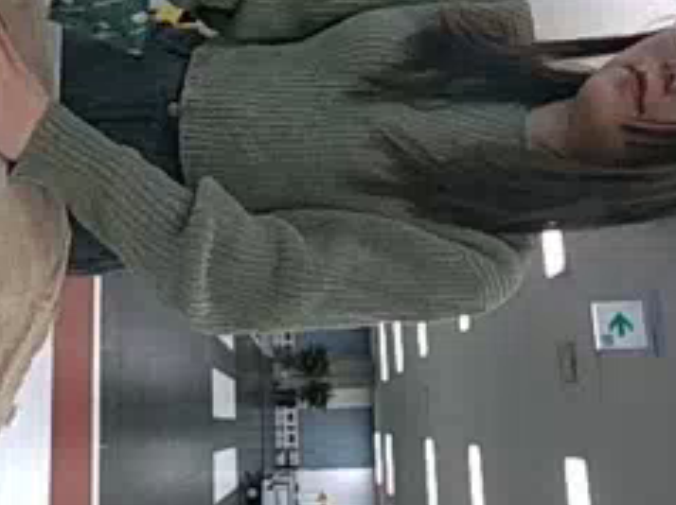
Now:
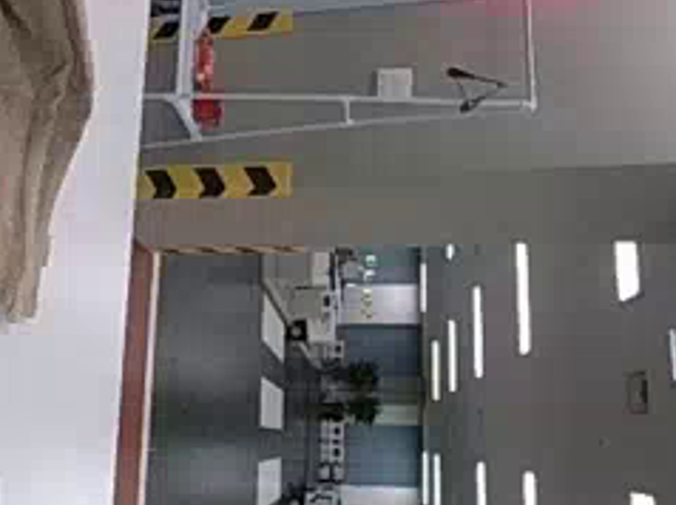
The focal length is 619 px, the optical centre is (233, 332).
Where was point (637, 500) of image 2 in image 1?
[570, 465]
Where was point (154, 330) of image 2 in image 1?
[99, 327]
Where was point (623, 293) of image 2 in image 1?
[550, 269]
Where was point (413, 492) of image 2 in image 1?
[367, 472]
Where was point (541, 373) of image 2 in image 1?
[479, 349]
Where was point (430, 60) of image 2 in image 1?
hidden
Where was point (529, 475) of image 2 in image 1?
[474, 447]
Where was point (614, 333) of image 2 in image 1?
[543, 307]
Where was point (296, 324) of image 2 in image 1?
hidden
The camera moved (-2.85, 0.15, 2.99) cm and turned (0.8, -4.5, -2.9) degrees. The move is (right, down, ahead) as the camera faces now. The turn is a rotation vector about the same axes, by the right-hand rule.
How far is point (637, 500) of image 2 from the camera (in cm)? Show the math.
In image 1: (570, 465)
Lens distortion: small
With the camera's turn undone = (570, 465) rotated by (-0.8, 4.5, 2.9) degrees = (629, 500)
Shift in x = 629 − 637 = -8 px, too small to triangulate
Depth ≈ 362.7 cm
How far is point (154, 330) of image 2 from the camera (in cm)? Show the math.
In image 1: (99, 327)
Lens distortion: small
With the camera's turn undone = (99, 327) rotated by (-0.8, 4.5, 2.9) degrees = (149, 330)
Shift in x = 149 − 154 = -5 px, too small to triangulate
Depth ≈ 336.3 cm
